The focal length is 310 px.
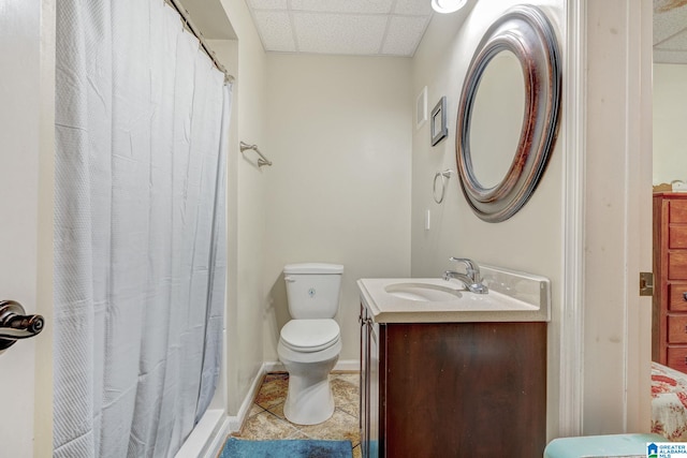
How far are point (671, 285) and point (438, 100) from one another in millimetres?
1728

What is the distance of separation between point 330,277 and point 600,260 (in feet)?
5.18

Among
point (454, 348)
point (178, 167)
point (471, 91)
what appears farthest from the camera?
point (471, 91)

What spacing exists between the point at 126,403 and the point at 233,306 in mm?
831

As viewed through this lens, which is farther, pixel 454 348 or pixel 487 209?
pixel 487 209

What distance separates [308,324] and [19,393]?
155 centimetres

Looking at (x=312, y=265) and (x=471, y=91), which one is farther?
(x=312, y=265)

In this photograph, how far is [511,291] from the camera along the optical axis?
105cm

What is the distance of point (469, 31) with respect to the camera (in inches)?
56.1

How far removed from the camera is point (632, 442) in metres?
0.72

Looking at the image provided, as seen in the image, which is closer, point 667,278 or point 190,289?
point 190,289

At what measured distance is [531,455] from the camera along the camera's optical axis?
91 cm

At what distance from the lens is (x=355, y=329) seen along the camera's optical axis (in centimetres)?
240

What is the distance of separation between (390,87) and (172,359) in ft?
7.46

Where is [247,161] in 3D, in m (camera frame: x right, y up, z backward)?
(-0.58, 0.41, -1.84)

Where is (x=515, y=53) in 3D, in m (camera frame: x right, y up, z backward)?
(0.59, 0.60, -1.05)

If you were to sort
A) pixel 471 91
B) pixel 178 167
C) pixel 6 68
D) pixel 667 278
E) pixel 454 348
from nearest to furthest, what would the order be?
pixel 6 68 → pixel 454 348 → pixel 178 167 → pixel 471 91 → pixel 667 278

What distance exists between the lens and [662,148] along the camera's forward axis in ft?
6.79

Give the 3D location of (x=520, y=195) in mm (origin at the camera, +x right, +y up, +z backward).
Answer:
(590, 111, -1024)

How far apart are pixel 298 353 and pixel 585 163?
1.48m

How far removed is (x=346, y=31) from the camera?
207cm

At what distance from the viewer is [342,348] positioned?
2.39 m

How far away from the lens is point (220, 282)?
1436mm
